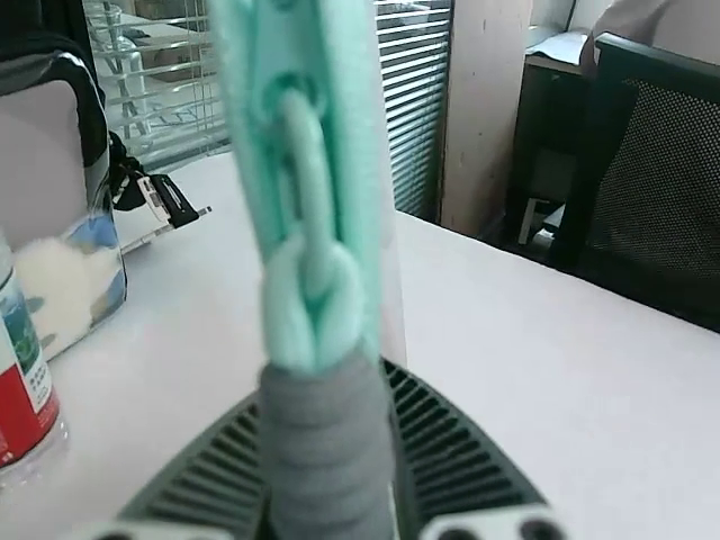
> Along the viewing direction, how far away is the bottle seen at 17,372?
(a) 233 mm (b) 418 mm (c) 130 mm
a
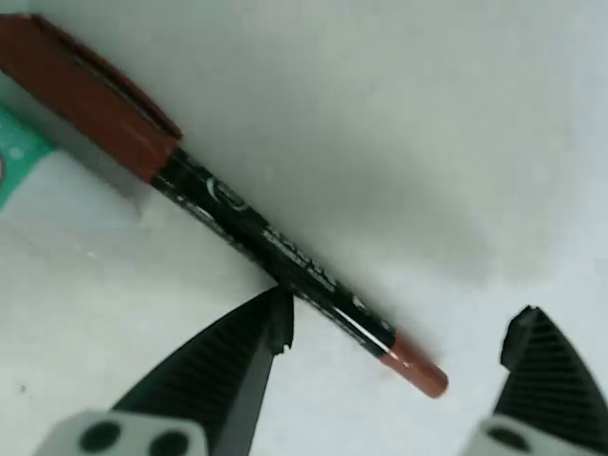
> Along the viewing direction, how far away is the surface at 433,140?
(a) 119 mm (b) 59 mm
a
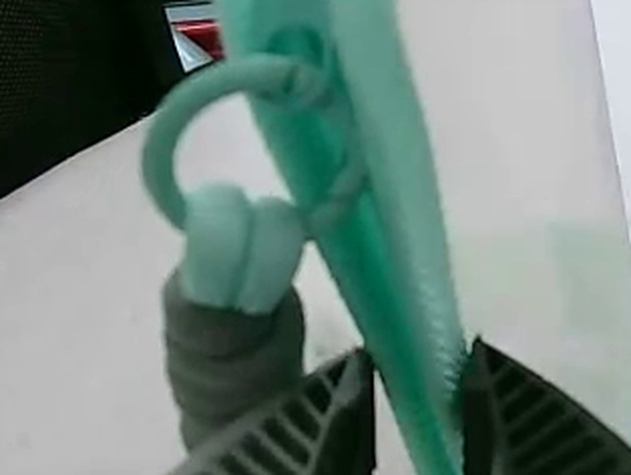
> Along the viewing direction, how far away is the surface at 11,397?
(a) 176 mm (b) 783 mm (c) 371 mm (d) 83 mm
c
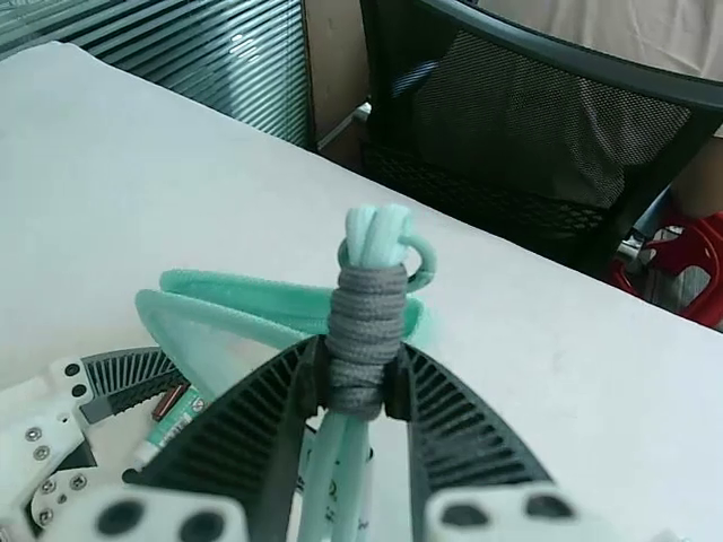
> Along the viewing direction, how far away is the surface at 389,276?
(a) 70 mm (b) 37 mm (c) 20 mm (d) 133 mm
d
